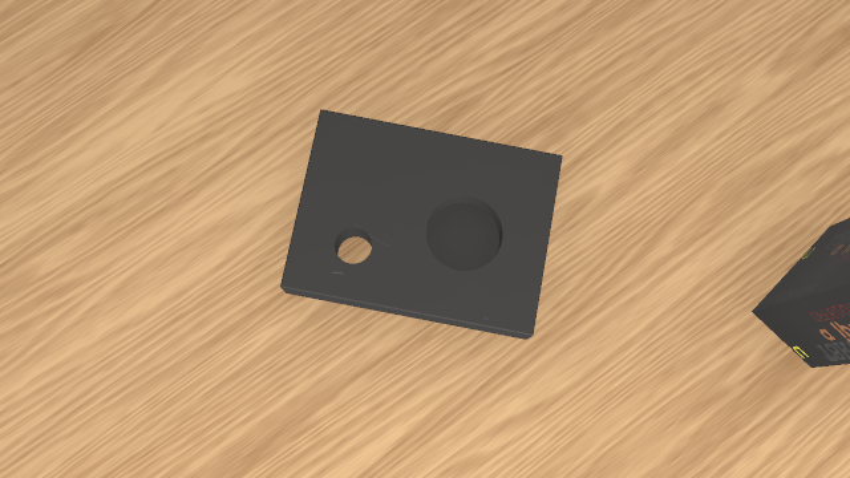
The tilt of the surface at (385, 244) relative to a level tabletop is 0 degrees.
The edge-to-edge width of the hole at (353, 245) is 1.4cm.
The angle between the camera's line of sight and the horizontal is 78 degrees.
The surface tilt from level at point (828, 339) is 90 degrees.
